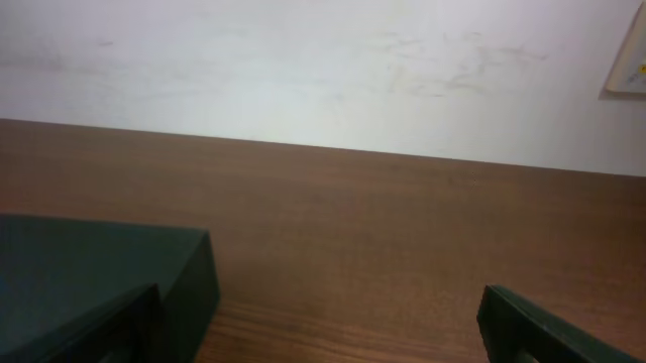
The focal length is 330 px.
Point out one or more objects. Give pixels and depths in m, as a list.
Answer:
- pale sheet [629, 61]: 0.490 m

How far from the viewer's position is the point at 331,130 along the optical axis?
637 millimetres

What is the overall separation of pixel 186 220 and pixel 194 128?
32.0 centimetres

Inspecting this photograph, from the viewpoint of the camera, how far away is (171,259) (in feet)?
0.79

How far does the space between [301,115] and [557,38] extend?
434 millimetres

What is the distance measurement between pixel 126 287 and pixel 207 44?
505 millimetres

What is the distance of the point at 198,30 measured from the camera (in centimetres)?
58.9

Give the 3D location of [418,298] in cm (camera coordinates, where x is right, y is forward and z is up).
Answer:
(9.5, 31.4, -11.4)

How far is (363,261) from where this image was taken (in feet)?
1.17

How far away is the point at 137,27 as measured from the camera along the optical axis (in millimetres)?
604

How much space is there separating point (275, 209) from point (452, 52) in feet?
1.27

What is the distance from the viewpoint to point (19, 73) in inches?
27.09

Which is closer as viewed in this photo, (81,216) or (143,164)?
(81,216)

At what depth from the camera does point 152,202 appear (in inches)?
18.05

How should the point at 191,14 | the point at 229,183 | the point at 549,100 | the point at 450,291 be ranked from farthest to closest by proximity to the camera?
the point at 191,14 > the point at 549,100 > the point at 229,183 > the point at 450,291

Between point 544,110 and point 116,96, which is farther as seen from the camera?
point 116,96

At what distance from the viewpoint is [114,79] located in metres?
0.66

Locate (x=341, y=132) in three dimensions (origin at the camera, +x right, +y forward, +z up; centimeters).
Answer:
(4.2, 63.5, 9.3)
